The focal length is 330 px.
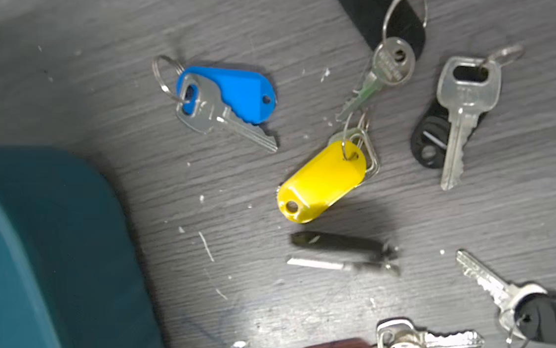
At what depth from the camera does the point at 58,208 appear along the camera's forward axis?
17.1 cm

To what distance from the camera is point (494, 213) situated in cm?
13.8

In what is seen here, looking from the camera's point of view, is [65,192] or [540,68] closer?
[540,68]

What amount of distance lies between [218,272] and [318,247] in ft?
0.20

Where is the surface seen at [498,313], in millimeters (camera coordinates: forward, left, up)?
(143, -109, -64)

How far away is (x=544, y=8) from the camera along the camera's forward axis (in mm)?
121

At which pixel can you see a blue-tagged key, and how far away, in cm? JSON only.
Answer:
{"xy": [231, 93], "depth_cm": 16.8}

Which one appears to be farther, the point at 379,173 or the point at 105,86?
the point at 105,86

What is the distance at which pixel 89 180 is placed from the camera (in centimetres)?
19.3

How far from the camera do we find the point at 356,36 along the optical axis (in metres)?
0.15

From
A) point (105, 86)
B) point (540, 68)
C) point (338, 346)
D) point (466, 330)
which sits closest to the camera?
point (540, 68)

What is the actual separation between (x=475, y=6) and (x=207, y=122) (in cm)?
13.1

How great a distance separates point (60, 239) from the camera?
165 mm

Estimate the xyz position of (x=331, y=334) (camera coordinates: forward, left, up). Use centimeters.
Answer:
(17.4, -3.0, -8.2)

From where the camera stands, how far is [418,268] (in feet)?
0.50

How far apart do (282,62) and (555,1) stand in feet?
0.38

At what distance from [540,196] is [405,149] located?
6.4 cm

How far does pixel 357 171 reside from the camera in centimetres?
14.9
